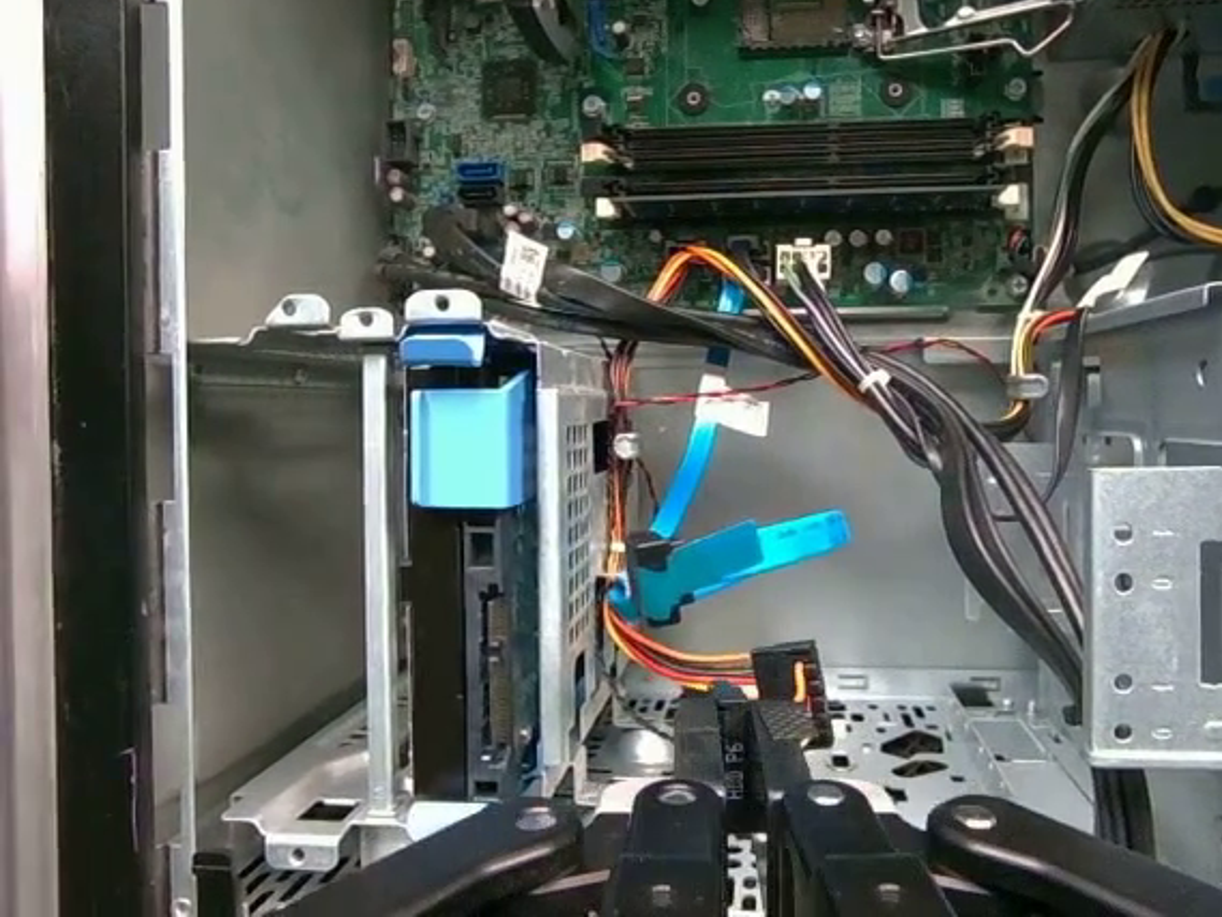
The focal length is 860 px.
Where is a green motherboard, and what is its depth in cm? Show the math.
Pixel: (714, 91)
Endpoints: (395, 78), (1034, 104)
Apparent size = sqrt((1034 - 395)**2 + (104 - 78)**2) = 640 px
Actual size ~ 24.3 cm
Distance from the camera = focal length * actual size / apparent size = 860 * 24.3 / 640 = 32.7 cm
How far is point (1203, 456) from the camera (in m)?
0.189
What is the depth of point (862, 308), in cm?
31.6
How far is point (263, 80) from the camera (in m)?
0.254
